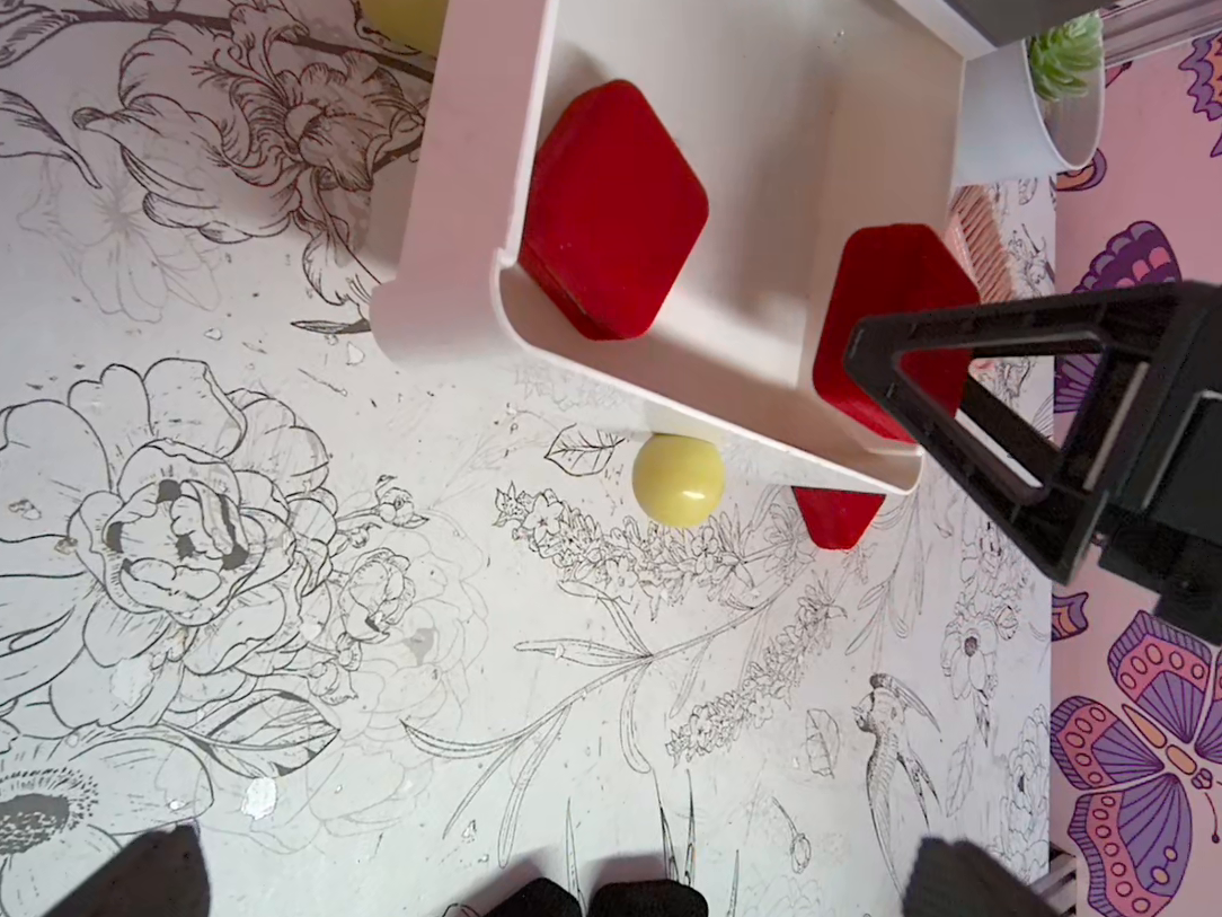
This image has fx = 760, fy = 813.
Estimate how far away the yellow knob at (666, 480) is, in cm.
23.4
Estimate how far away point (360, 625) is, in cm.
27.6
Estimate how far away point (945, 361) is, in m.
0.22
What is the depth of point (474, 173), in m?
0.18
